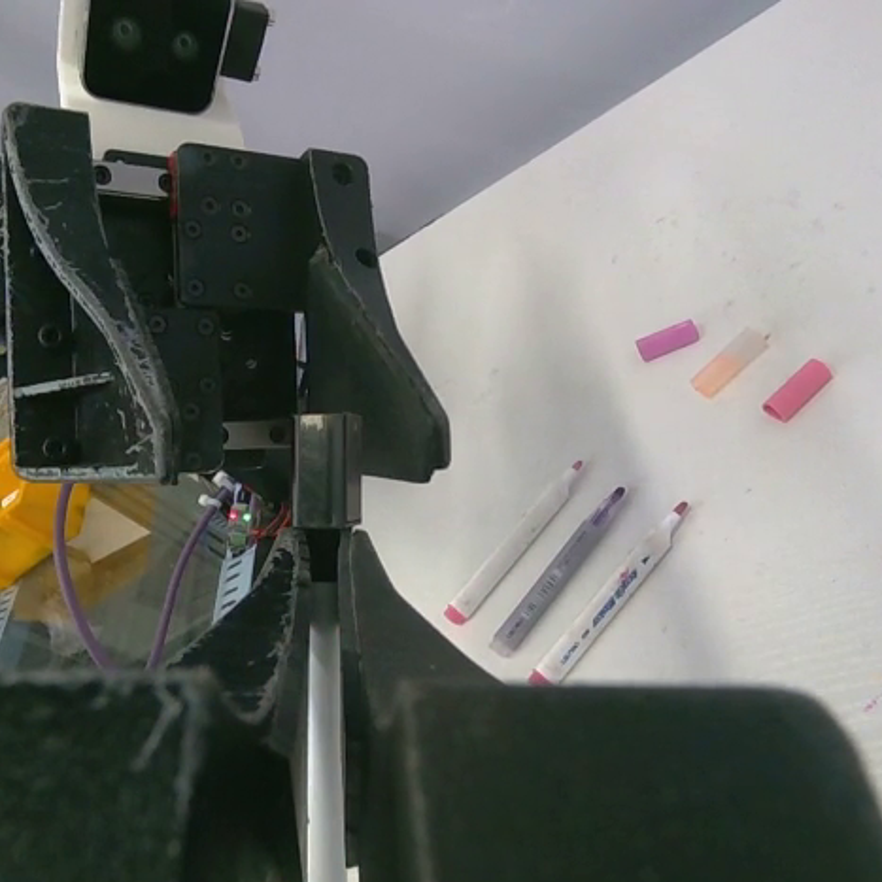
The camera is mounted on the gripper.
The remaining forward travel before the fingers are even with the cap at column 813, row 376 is 16.3 cm.
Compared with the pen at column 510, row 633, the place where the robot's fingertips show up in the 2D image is higher.
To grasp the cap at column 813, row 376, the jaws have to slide right.
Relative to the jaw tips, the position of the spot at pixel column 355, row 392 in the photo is higher.
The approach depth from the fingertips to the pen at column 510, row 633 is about 8.3 cm.
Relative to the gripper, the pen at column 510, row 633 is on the right.
